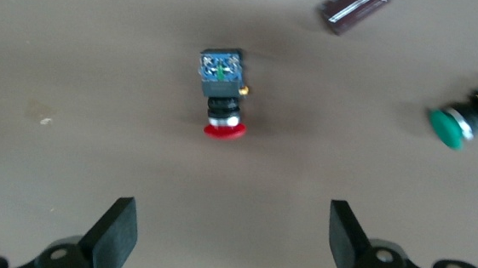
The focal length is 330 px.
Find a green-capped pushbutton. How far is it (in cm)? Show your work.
Position in the image: (447, 128)
Edge pixels: (434, 110), (461, 147)
Span in pixels = √((461 - 434)² + (147 - 110)²) = 46 px
Physical span ≈ 3.8 cm
Distance from the camera = focal length · physical span / span in pixels = 330 · 3.8 / 46 = 27.3 cm
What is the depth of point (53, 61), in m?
0.312
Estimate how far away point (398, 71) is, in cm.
29.8
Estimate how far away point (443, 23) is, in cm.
28.4
